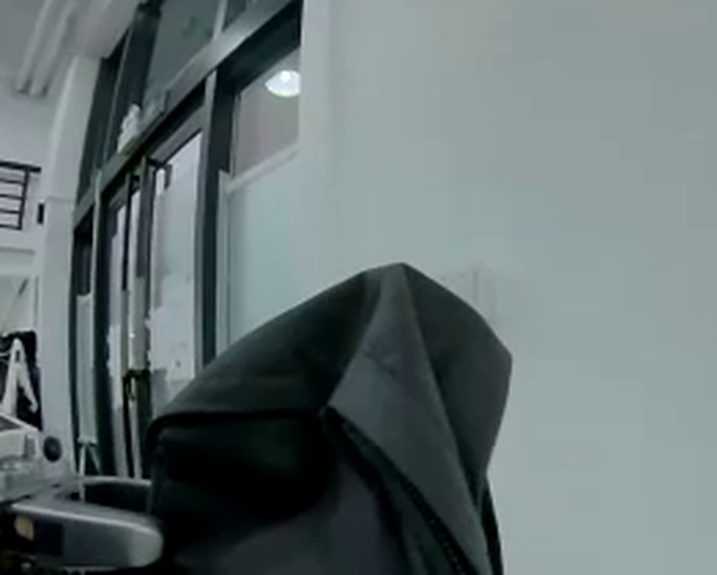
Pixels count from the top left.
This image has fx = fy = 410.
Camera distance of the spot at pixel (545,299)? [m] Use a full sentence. Looking through the camera, the spot at pixel (545,299) is about 0.57 m away.
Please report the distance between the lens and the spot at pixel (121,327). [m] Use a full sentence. The range from the camera to the spot at pixel (121,327) is 2.42 m.
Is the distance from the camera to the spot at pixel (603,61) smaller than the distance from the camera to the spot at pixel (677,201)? no
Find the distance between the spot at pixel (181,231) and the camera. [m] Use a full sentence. Measured from the camera, the spot at pixel (181,231) is 2.18 m away.
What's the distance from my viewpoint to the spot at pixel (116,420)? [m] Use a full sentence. The depth of the spot at pixel (116,420) is 2.64 m.
